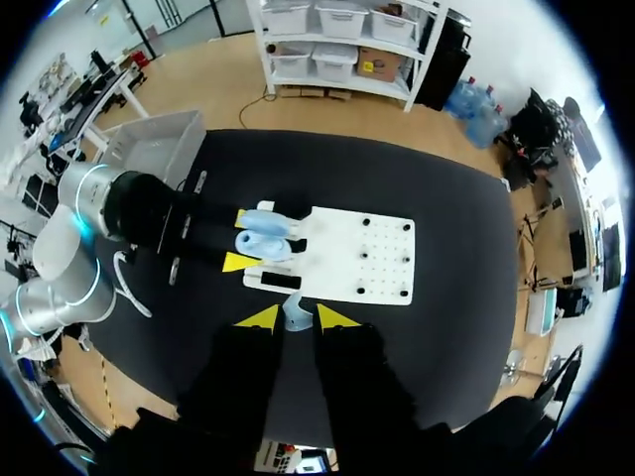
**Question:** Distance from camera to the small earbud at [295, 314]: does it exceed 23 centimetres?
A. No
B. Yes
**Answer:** A

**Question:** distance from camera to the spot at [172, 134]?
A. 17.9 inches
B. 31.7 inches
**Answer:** A

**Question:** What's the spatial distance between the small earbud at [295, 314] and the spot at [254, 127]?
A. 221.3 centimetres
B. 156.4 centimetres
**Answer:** B

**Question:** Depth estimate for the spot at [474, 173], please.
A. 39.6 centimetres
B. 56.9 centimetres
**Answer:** A

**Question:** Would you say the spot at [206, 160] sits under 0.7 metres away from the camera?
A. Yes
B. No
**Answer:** A

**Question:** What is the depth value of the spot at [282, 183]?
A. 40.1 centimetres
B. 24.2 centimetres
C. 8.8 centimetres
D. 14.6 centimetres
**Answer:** A

